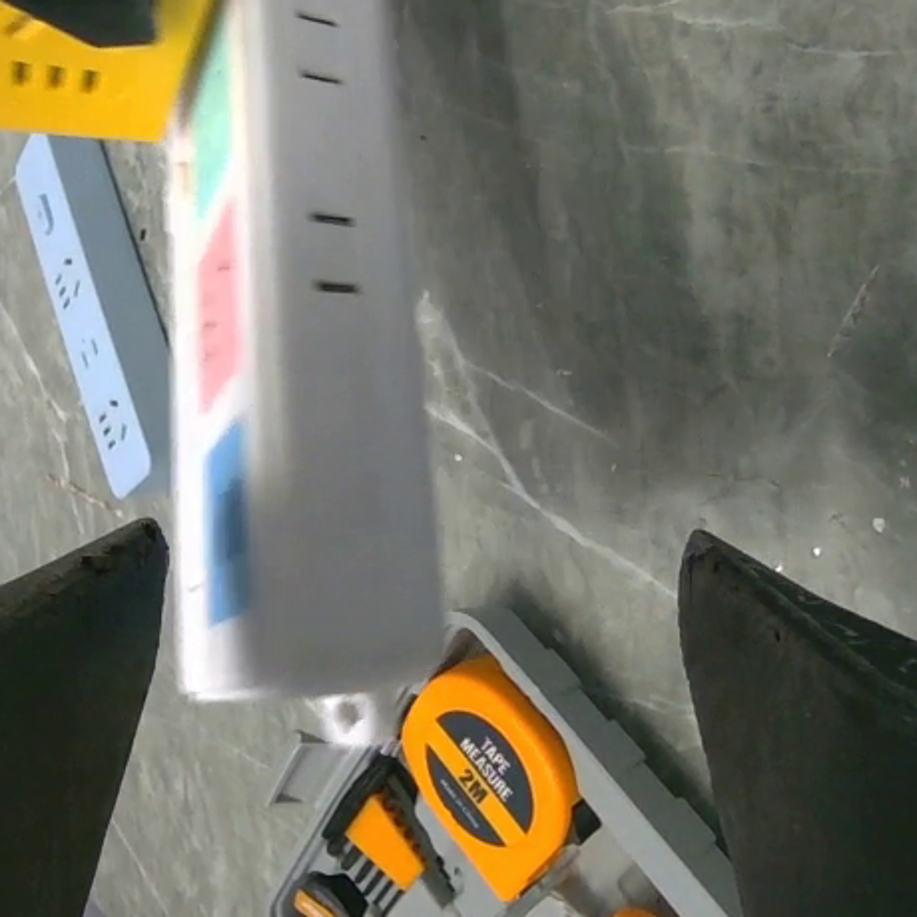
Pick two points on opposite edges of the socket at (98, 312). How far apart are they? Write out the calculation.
Real size: about 4.5 cm
Edges: (59, 324), (151, 296)
Apparent size = sqrt((151 - 59)^2 + (324 - 296)^2) = 96 px
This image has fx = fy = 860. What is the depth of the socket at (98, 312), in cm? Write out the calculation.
Distance from the camera = focal length * real size / apparent size = 860 * 4.5 / 96 = 40.3 cm
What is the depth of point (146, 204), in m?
0.386
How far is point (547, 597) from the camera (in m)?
0.255
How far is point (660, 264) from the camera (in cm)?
21.5
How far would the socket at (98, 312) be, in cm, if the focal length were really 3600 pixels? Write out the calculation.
Distance from the camera = focal length * real size / apparent size = 3600 * 4.5 / 96 = 168.8 cm
